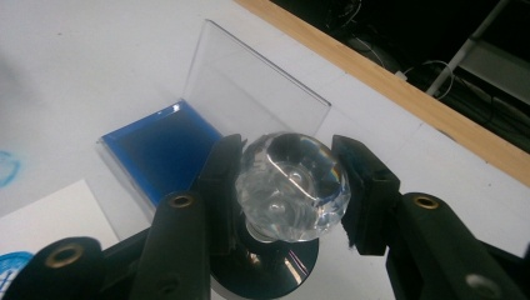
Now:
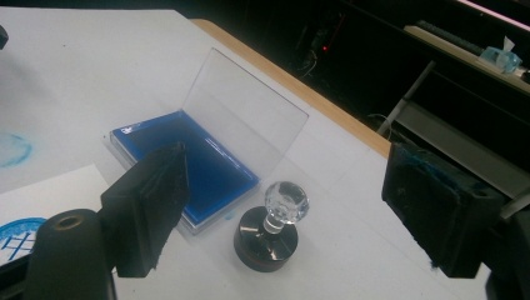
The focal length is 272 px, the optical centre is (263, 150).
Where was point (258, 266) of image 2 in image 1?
out of view
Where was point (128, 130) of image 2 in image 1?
[119, 134]
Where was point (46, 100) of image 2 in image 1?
[38, 104]
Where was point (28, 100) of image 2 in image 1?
[18, 106]
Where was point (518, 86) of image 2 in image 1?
out of view
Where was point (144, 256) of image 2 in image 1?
on the gripper
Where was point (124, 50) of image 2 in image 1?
[124, 29]
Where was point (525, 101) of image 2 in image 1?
out of view
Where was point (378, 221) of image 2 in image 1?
hidden
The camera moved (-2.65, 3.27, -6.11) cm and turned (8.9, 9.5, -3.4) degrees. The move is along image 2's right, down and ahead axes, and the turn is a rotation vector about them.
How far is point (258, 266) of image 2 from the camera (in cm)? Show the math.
Same point in image 1: out of view, so can't triangulate
Estimated depth ~ 22.0 cm
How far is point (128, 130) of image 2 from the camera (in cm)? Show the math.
Same point in image 1: (119, 134)
Lens distortion: small
Corrected for the turn = (119, 134) rotated by (-8.9, -9.5, 3.4) degrees = (55, 166)
Shift in x = 55 - 128 = -73 px
Pixels from centre = 55 - 263 = -208 px
Depth = (focal length * move right - pixels from centre * move ahead) / shift = (272 * (-2.65) - (-208) * (-6.11)) / (-73) = (-720.8 - 1270.88) / (-73) = -1991.68 / (-73) = 27.3 cm
